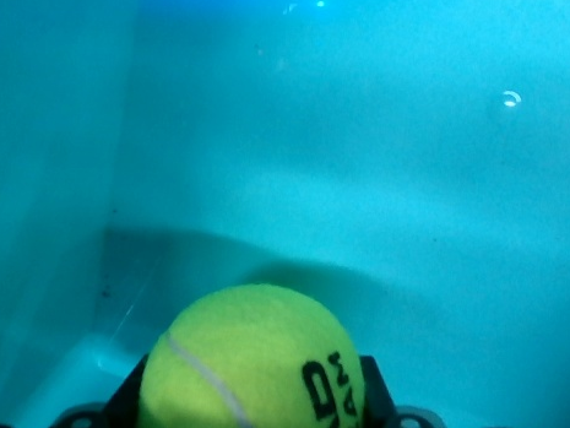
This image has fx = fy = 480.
Looking at this photo, what's the depth of the ball at [254, 393]? (in meters)
0.114
How far back from the lens is the spot at [183, 326]? (in meters)
0.127
What is the distance between the camera and the spot at [141, 14]? (in meters)
0.132
From this vantage point, how far off is the spot at [555, 393]? (in meters)
0.185
Where along the depth axis is the spot at [334, 125], counting from the camera? (in meters)
0.143
What's the 3D distance the ball at [254, 393] to the spot at [399, 101]? (in meters)
0.089
Is the camera more than 0.09 m away from the spot at [392, 91]?
Yes.
which of the spot at [564, 292] and the spot at [399, 101] does the camera see from farther away
spot at [564, 292]
